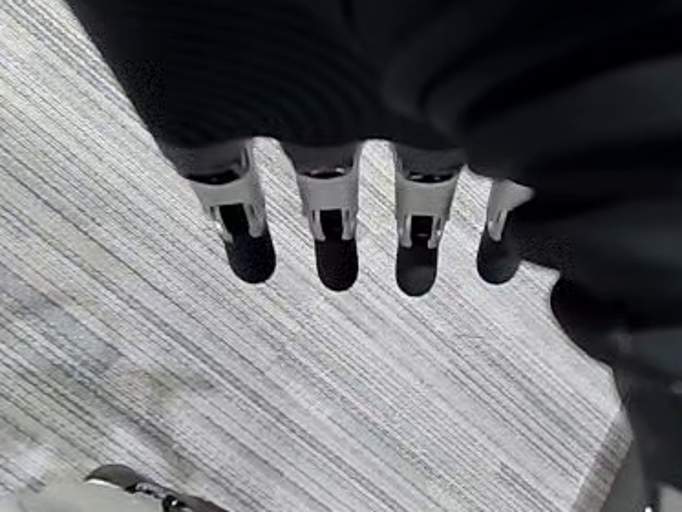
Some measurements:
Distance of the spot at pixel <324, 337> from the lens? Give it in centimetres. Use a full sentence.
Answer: The spot at pixel <324, 337> appears at a camera distance of 64.8 centimetres.
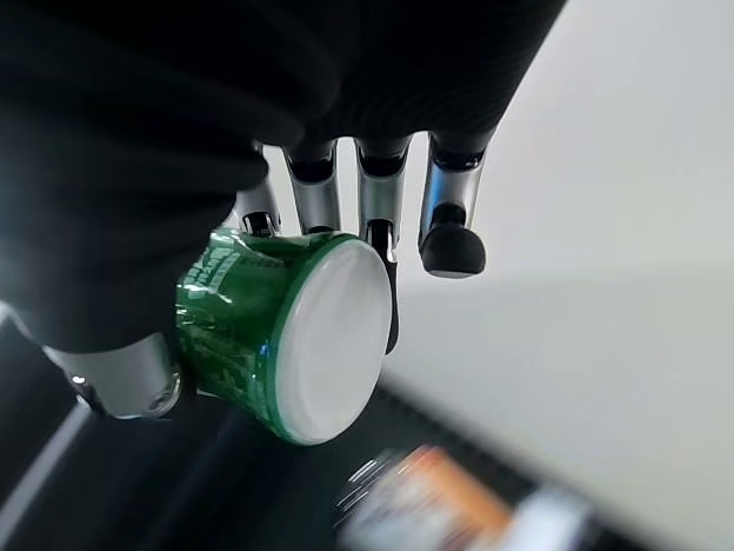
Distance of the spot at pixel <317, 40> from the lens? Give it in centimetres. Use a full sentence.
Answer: The spot at pixel <317, 40> appears at a camera distance of 5.6 centimetres.
